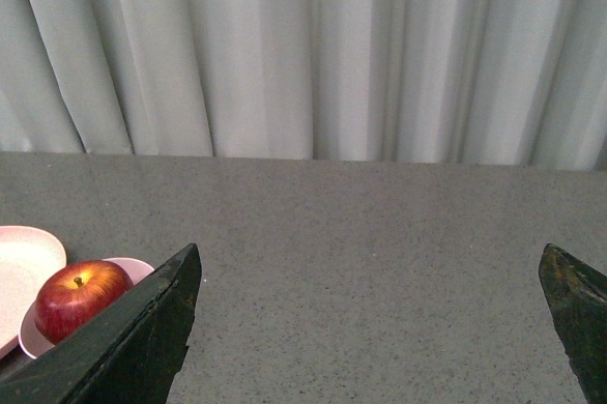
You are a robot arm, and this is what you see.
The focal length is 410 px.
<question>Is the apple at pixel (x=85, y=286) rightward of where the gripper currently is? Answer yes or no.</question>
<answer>No</answer>
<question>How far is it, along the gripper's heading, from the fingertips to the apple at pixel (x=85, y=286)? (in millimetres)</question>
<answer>175 mm</answer>
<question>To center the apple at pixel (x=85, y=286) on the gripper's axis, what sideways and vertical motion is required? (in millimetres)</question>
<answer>219 mm to the left and 200 mm down</answer>
